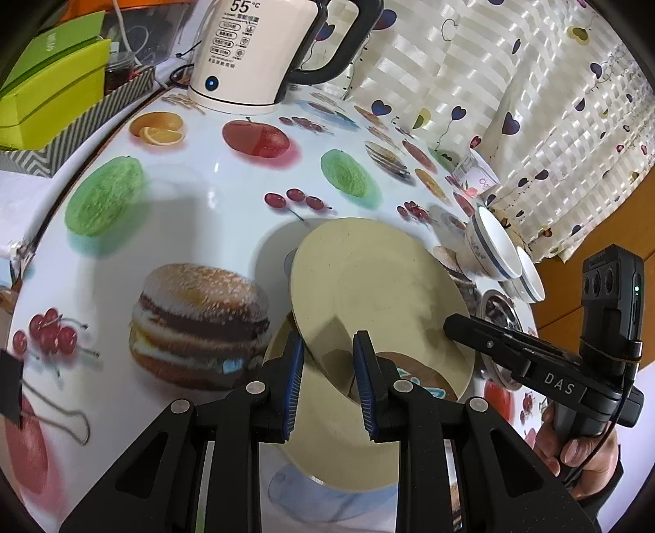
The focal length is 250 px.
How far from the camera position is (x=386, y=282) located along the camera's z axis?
0.178 metres

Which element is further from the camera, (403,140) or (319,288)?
(403,140)

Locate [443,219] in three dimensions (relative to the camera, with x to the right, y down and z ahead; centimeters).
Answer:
(19.3, -9.2, 37.4)

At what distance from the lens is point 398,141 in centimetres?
47.2

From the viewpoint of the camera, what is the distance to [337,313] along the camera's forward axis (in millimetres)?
143

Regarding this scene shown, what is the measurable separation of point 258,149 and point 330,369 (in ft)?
0.776

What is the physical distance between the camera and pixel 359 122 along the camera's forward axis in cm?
42.4

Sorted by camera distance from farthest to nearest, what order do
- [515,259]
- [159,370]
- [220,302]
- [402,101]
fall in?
1. [402,101]
2. [515,259]
3. [220,302]
4. [159,370]

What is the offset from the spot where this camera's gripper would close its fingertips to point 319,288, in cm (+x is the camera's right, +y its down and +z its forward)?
(-0.3, -2.7, 1.1)

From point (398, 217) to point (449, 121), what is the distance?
0.432 m

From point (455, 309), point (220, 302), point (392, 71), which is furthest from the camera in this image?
point (392, 71)

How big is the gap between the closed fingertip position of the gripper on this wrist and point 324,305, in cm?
2.0

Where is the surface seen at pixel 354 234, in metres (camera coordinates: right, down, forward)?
(0.020, -0.029, 0.177)

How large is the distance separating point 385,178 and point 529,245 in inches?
38.29

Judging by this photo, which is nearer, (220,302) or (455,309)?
(220,302)

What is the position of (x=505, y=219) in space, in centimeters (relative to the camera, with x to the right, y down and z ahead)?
(60.9, -18.8, 67.7)

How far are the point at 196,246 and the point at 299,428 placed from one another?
14.1cm

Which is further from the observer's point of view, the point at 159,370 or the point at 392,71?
the point at 392,71

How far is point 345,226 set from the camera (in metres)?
0.176

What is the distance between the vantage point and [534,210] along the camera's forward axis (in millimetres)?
776

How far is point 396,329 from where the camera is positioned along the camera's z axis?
0.163 metres

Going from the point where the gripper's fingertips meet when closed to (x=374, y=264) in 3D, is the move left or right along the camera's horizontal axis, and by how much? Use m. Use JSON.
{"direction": "right", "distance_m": 0.036}

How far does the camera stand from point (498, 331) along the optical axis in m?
0.140

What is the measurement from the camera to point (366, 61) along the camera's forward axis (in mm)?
374

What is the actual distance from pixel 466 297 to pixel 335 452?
262 mm

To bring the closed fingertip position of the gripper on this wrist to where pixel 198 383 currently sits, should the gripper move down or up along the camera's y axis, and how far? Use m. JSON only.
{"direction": "down", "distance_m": 0.030}

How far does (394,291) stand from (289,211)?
11.6 centimetres
